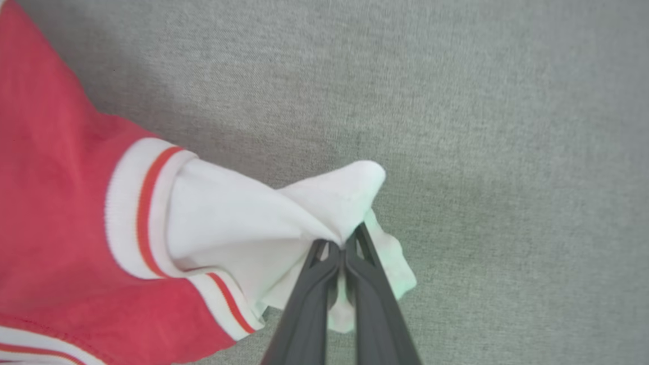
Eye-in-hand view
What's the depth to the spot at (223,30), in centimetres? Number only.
15.7
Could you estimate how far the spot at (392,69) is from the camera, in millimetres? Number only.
158
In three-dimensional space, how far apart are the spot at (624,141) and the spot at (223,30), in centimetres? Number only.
25.4
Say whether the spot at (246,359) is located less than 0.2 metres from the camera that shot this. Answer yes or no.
Yes.
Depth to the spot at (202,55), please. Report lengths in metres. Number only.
0.155
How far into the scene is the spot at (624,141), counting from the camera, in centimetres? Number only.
16.3
